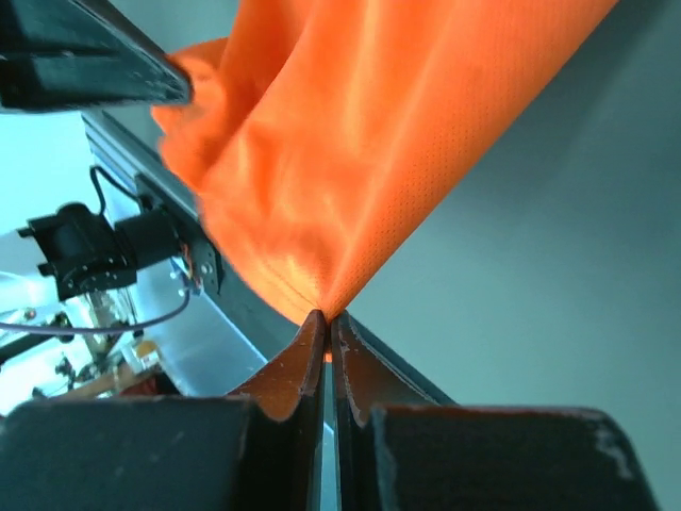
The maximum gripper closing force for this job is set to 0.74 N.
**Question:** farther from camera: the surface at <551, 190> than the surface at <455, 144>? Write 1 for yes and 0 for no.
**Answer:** 1

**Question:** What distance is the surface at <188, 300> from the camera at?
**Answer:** 22.3 inches.

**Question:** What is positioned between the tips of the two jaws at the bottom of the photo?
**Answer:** A corner of the orange cloth is between the tips of the two jaws.

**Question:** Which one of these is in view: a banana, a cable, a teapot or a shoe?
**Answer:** Cable

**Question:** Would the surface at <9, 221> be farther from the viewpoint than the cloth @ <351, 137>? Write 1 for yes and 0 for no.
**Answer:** 1

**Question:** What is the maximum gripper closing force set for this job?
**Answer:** The maximum gripper closing force is set to 0.74 N.

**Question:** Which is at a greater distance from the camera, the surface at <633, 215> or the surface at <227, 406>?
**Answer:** The surface at <633, 215>.

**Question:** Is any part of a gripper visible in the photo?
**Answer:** Yes, it is.

